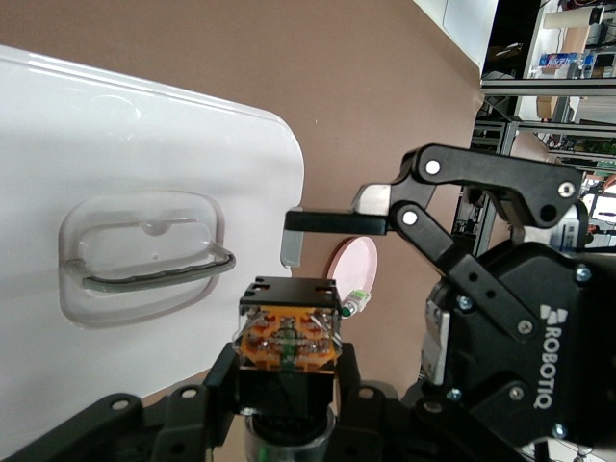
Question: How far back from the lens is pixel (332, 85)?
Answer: 615 millimetres

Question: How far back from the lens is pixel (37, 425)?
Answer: 233 millimetres

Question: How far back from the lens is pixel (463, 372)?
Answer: 147 millimetres

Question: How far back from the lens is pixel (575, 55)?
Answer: 1610 millimetres

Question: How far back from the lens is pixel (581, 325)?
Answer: 140 millimetres

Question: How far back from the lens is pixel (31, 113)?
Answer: 193 millimetres

